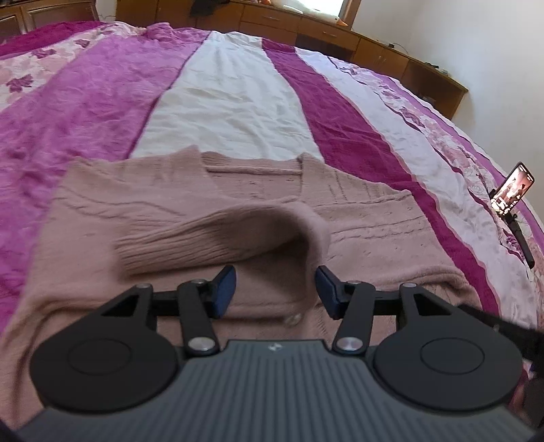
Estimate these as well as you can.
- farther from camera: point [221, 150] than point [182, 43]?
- No.
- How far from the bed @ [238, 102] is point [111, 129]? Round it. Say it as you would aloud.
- Twenty-five centimetres.
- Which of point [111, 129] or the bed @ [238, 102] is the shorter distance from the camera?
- Point [111, 129].
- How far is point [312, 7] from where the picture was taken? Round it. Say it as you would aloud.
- One hundred ninety-four centimetres.
